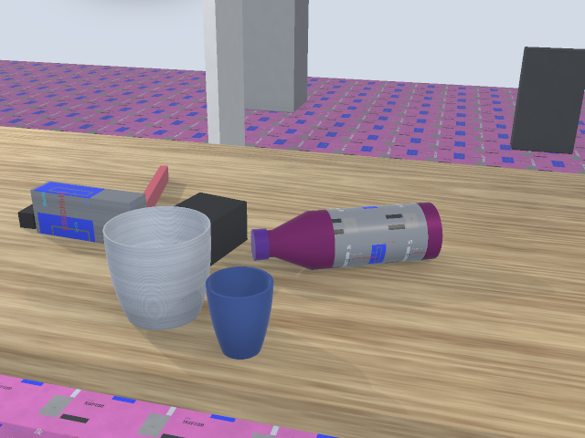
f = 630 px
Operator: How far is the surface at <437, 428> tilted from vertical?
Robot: about 2 degrees
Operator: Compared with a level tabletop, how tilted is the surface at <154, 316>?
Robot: about 76 degrees
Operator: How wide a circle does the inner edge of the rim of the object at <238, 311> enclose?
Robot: about 4.5 centimetres
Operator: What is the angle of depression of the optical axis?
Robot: about 23 degrees
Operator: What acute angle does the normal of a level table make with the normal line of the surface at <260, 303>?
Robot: about 86 degrees
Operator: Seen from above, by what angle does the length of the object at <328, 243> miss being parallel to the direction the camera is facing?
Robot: about 77 degrees
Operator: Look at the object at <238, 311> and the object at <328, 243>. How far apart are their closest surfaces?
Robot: about 8.9 centimetres
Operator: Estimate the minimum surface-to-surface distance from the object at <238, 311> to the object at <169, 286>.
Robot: about 2.2 centimetres
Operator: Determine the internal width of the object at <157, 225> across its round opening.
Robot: about 8.3 centimetres
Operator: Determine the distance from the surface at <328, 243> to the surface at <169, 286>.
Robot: about 16.1 centimetres
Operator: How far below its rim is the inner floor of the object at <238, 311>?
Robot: about 4.9 centimetres
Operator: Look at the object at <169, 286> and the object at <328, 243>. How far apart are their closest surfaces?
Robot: about 5.5 centimetres
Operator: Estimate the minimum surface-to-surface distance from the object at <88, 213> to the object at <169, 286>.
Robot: about 9.1 centimetres
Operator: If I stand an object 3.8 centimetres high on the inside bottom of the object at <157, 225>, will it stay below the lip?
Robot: yes
